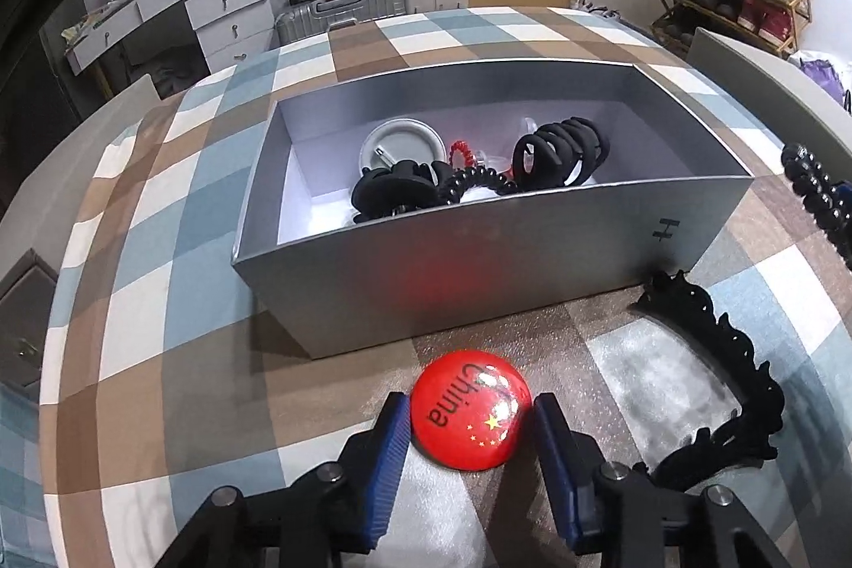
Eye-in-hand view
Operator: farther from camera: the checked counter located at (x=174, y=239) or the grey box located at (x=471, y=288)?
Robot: The checked counter.
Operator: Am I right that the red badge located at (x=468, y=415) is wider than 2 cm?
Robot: Yes.
